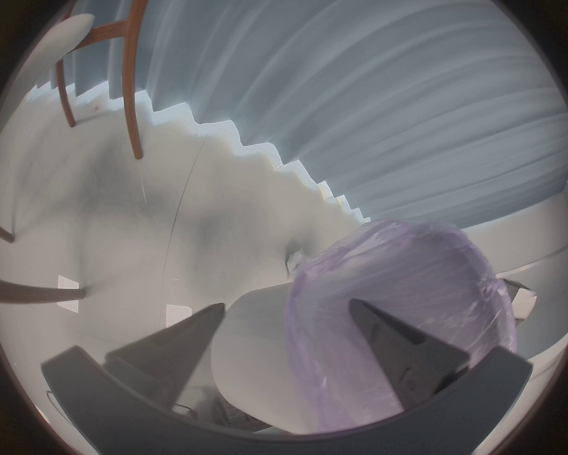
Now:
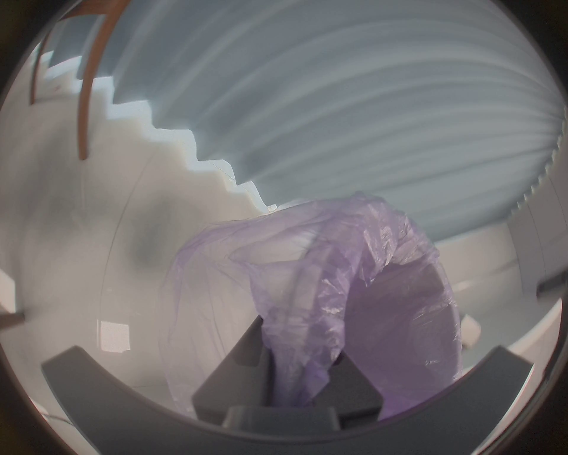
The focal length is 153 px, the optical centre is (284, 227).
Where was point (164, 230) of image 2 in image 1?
[220, 210]
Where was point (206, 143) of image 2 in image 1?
[248, 129]
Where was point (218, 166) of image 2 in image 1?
[263, 148]
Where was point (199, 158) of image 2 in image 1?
[244, 144]
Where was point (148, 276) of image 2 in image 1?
[207, 250]
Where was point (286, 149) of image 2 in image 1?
[326, 120]
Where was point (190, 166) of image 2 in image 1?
[236, 152]
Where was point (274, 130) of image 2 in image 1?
[311, 104]
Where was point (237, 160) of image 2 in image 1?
[280, 141]
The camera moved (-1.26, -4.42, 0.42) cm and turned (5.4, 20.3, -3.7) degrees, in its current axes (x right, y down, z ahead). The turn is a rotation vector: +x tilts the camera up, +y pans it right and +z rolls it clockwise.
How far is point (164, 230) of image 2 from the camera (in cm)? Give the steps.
Match in image 1: (220, 210)
Lens distortion: too large to triangulate
Depth by eye ≈ 38.2 cm
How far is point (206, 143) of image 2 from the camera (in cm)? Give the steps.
Match in image 1: (248, 129)
Lens distortion: too large to triangulate
Depth by eye ≈ 44.5 cm
